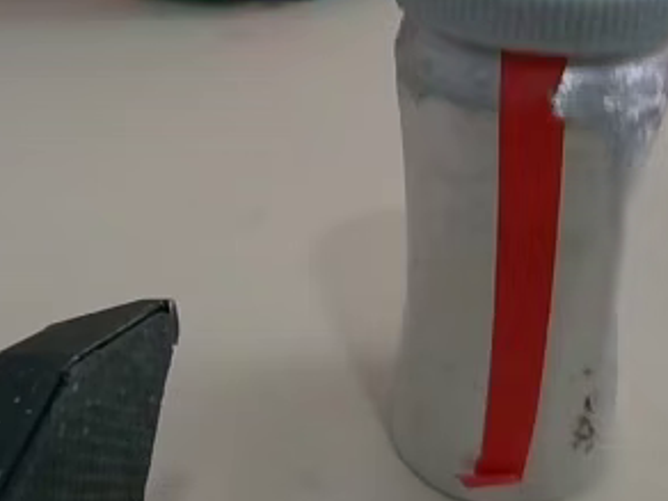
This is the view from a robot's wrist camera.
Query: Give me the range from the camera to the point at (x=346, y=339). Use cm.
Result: about 23.2 centimeters
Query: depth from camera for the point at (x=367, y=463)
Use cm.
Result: about 19.8 centimeters
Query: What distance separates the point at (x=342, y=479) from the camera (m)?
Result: about 0.195 meters
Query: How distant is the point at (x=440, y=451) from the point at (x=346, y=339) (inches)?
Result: about 2.3 inches
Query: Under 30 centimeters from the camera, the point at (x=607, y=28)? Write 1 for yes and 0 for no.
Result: 1
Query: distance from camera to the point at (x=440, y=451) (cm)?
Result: about 18.1 centimeters
